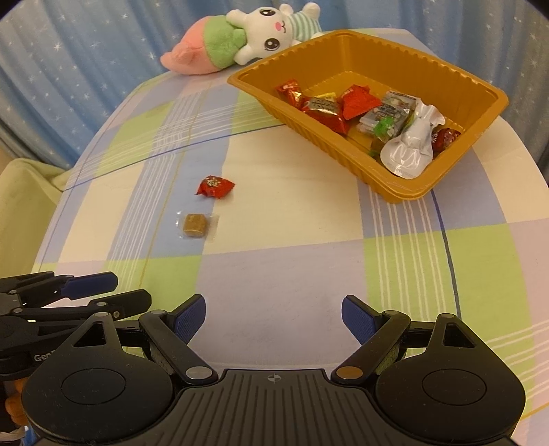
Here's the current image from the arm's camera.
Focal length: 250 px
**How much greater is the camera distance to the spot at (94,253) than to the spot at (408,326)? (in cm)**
21.1 cm.

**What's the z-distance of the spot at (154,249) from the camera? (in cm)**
26.1 cm.

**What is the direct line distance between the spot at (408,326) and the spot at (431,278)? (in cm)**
11.7 cm.

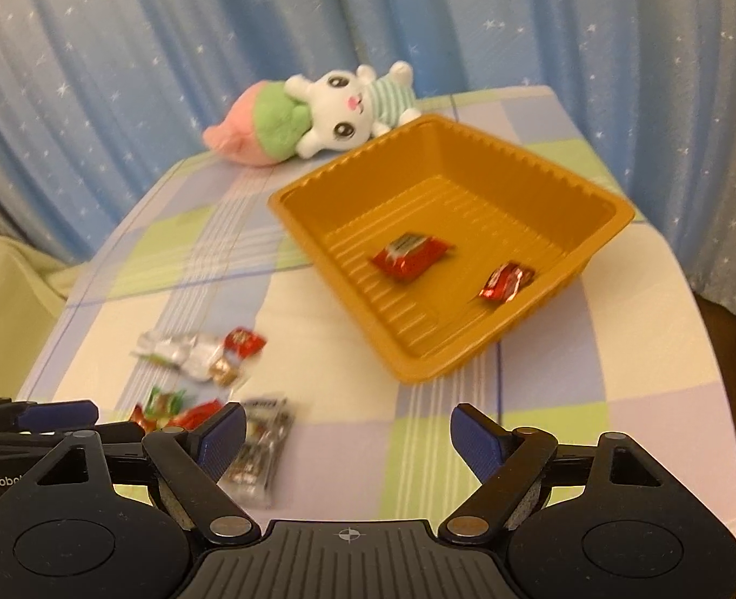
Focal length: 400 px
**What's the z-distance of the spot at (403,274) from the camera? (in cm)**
33.4 cm.

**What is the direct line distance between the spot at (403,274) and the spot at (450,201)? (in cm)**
12.8 cm.

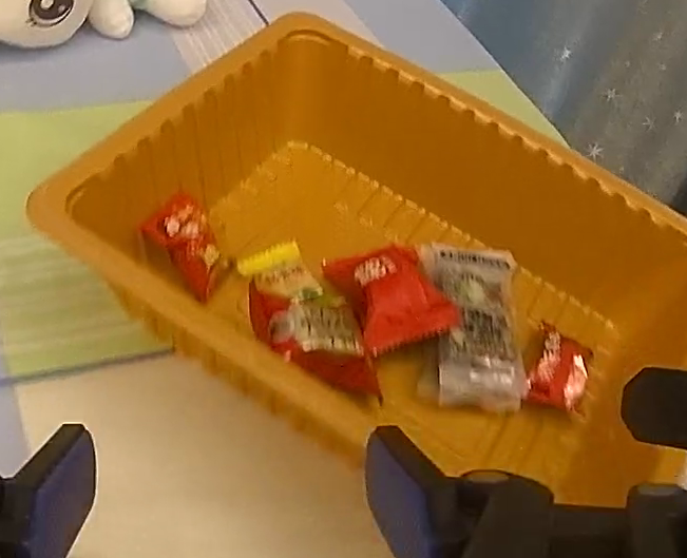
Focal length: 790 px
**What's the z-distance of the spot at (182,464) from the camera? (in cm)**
30.7 cm.

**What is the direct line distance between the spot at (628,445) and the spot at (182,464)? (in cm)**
18.9 cm.

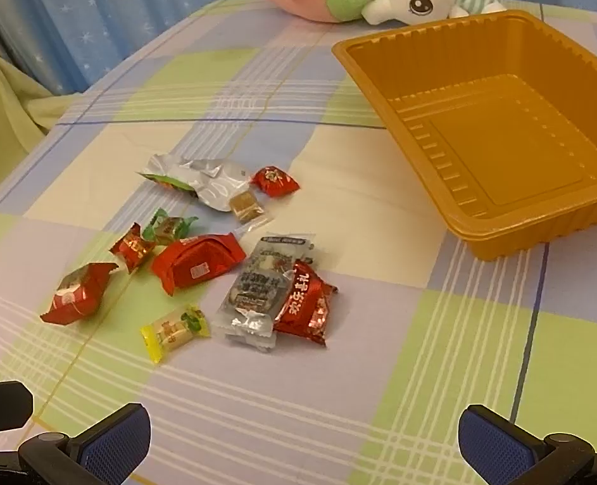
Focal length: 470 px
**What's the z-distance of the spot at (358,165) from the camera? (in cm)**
39.8 cm.

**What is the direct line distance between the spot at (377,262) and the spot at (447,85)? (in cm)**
23.6 cm.

